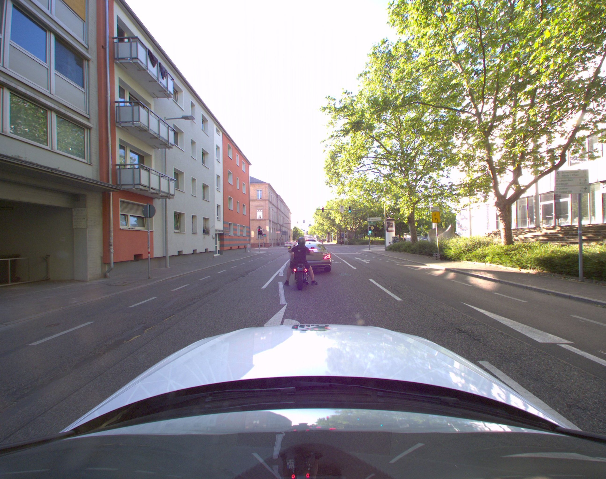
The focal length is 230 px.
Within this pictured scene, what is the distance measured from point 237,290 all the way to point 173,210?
32.3 ft

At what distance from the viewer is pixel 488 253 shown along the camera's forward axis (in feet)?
36.8

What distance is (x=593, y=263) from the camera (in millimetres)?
7156

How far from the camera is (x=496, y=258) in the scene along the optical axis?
10.7 metres

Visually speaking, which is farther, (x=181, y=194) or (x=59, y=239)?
(x=181, y=194)

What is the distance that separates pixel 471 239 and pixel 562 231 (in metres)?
7.24

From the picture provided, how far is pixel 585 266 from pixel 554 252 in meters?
1.29

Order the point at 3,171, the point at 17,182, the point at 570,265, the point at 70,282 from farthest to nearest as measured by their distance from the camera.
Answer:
the point at 70,282 → the point at 570,265 → the point at 17,182 → the point at 3,171

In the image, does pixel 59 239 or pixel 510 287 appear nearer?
pixel 510 287

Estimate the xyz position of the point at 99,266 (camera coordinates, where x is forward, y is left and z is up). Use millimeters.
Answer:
(9315, 8517, -1125)

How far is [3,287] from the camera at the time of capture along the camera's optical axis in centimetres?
773

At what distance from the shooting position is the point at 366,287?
23.3 ft

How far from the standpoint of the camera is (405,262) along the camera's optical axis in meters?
14.9

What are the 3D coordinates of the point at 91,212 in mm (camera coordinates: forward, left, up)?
(9065, 8602, 1017)

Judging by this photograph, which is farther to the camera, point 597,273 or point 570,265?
point 570,265

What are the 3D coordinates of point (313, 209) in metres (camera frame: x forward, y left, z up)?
(75.36, -2.20, 9.38)

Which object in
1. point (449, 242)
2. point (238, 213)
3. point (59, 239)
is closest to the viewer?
point (59, 239)

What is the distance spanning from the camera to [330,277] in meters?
9.09

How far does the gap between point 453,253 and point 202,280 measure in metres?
13.8

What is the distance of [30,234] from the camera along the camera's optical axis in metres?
9.09

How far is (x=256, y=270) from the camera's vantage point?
1206 centimetres

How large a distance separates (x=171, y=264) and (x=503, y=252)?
1798 cm

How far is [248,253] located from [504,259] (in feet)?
73.9
